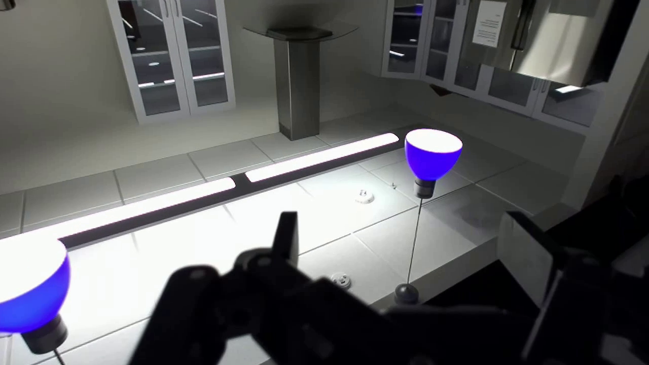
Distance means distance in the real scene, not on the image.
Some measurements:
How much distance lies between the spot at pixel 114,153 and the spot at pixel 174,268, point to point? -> Around 1.60 m
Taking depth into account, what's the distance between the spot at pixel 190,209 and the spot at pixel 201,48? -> Around 1.71 m
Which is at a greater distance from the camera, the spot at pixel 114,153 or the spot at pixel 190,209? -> The spot at pixel 114,153
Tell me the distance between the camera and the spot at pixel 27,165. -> Around 2.97 m
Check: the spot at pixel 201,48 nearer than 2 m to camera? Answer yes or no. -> No
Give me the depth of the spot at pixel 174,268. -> Around 2.27 m
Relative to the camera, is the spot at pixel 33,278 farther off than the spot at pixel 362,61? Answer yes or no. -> No
